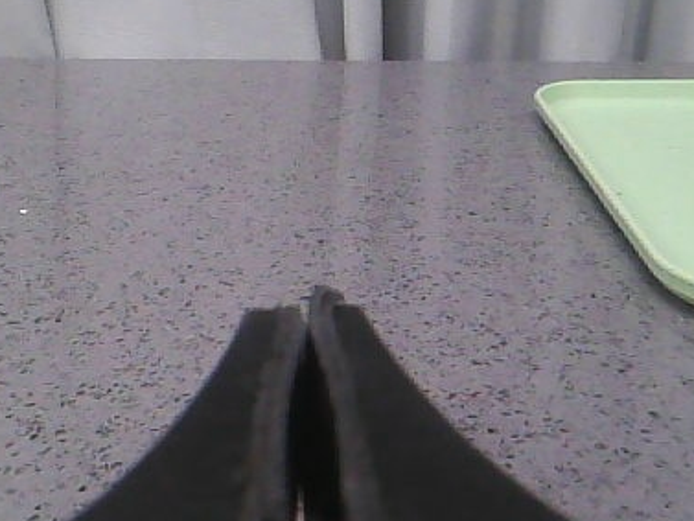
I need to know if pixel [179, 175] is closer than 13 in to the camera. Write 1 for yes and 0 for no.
0

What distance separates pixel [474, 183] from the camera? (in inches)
17.0 in.

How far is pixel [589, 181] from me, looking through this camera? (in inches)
16.3 in.

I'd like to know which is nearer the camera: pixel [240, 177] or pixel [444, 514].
Pixel [444, 514].

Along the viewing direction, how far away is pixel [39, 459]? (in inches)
9.9 in.

